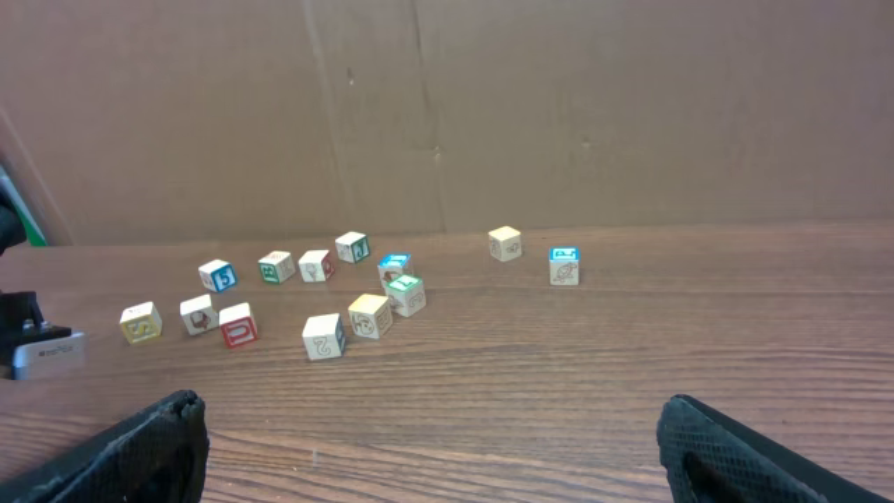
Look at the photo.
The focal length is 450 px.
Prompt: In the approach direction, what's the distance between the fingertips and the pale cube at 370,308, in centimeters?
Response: approx. 30.3 centimetres

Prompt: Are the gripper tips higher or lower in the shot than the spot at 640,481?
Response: higher

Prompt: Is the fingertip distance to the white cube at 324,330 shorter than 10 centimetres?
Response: no

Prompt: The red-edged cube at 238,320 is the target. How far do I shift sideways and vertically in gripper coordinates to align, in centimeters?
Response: left by 20.8 centimetres, then down by 18.3 centimetres

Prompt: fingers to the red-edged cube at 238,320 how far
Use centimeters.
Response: approx. 41.6 centimetres

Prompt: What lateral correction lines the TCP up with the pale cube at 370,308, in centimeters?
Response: left by 7.2 centimetres

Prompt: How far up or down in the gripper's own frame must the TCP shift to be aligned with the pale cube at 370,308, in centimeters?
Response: down by 16.2 centimetres

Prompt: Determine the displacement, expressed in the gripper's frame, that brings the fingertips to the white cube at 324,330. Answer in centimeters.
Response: left by 11.0 centimetres, then down by 16.8 centimetres, then forward by 27.4 centimetres

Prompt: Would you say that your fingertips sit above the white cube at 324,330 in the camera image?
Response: no

